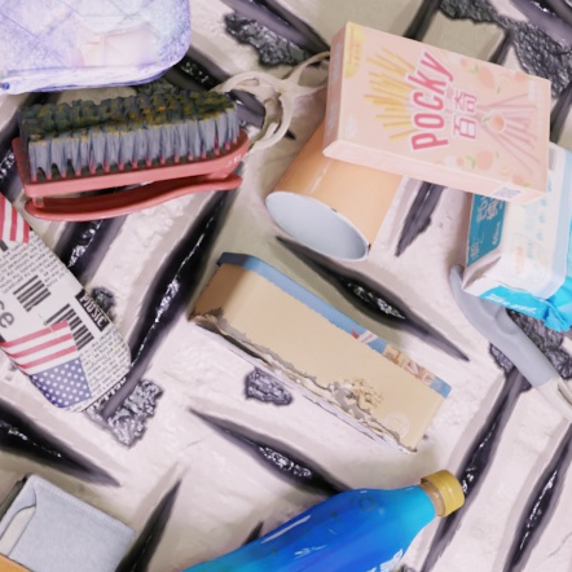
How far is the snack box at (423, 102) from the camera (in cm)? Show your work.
Edge pixels: (326, 89), (549, 143)
Actual size ≈ 15.1 cm
Size in the image = √((549 - 326)² + (143 - 89)²) = 229 px
Focal length ≈ 1190 px
Distance from the camera = focal length × actual size / size in the image = 1190 × 15.1 / 229 = 78.5 cm
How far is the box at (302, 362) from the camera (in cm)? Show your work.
Edge pixels: (209, 278), (430, 425)
Actual size ≈ 17.5 cm
Size in the image = √((430 - 209)² + (425 - 278)²) = 265 px
Distance from the camera = focal length × actual size / size in the image = 1190 × 17.5 / 265 = 78.6 cm
